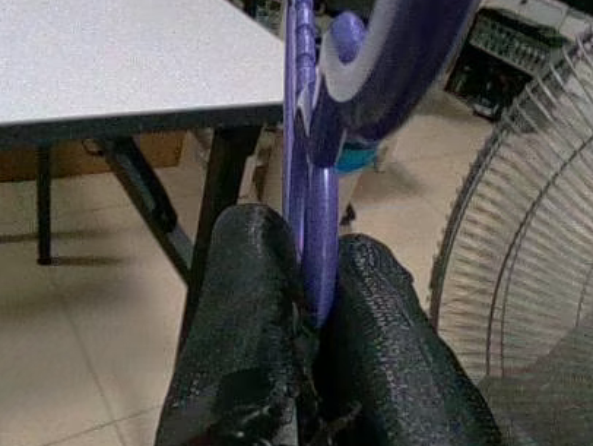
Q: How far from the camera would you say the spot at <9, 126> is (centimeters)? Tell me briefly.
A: Estimated at 31.1 centimeters.
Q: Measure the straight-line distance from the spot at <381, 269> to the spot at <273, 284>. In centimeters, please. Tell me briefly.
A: Looks like 1.7 centimeters.
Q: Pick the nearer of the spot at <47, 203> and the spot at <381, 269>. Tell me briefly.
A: The spot at <381, 269>.
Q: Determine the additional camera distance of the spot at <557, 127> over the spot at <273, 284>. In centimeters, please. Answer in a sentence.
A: The gap is 19.3 centimeters.
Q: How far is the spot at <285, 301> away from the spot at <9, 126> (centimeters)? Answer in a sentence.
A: I'd say 29.4 centimeters.
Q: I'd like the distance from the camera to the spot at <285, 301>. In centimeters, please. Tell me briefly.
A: About 6.8 centimeters from the camera.
